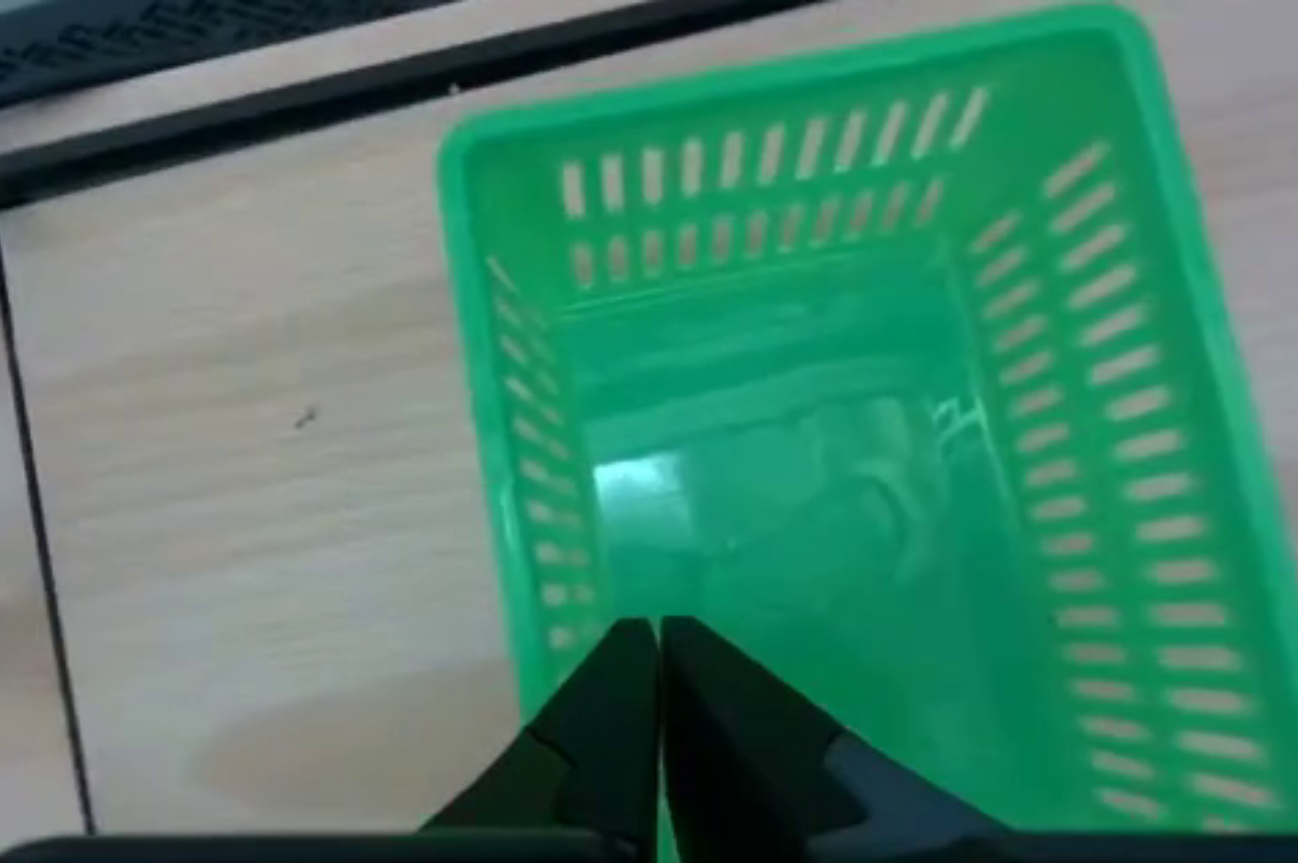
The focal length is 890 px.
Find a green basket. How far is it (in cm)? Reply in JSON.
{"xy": [892, 471], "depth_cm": 19.2}
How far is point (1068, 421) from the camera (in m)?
0.168
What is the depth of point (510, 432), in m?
0.142
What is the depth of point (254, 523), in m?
0.199
